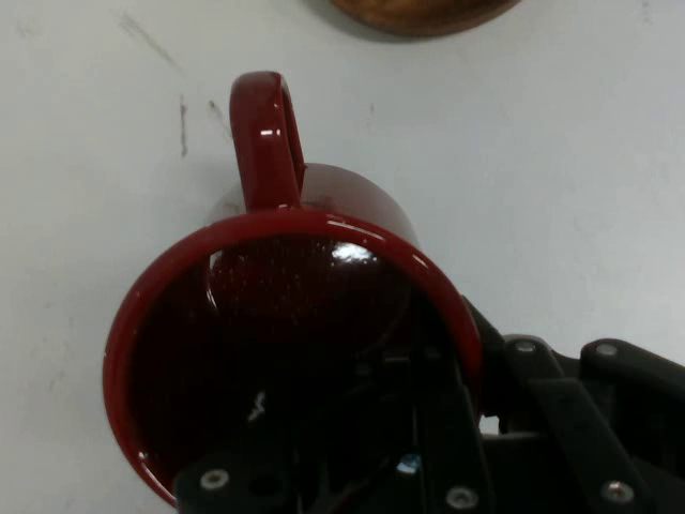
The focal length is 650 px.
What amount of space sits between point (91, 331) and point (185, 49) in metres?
0.150

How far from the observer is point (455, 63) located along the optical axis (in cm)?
32.4

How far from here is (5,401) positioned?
0.333 meters

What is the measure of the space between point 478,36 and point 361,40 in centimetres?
5.8

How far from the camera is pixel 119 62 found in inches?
13.10

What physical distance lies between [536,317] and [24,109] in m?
0.279

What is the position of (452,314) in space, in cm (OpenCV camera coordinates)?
(2.5, 1.4, 15.0)

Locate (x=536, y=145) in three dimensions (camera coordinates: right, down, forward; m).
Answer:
(0.095, -0.055, 0.320)

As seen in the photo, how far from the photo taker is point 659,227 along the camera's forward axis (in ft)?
1.022

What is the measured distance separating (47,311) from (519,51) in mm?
269

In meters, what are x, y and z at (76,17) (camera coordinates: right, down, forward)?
(-0.138, -0.123, 0.338)

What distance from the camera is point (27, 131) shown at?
1.099ft

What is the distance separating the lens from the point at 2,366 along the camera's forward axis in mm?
333

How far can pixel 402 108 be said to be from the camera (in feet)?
1.070

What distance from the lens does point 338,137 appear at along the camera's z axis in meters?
0.327

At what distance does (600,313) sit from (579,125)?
92mm

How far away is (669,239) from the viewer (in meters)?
0.311

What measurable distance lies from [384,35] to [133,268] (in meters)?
0.172
